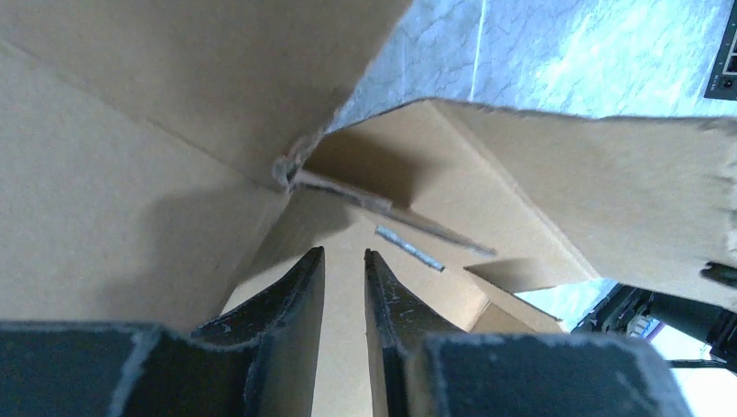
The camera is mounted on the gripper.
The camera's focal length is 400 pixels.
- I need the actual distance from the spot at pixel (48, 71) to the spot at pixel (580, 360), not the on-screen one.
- Close to 12.6 centimeters.
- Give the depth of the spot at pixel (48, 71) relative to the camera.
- It's 9.7 centimeters away.
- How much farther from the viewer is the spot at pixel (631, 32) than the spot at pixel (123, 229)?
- Looks like 12.7 centimeters.
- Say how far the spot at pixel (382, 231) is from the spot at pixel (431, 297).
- ~6.0 centimeters
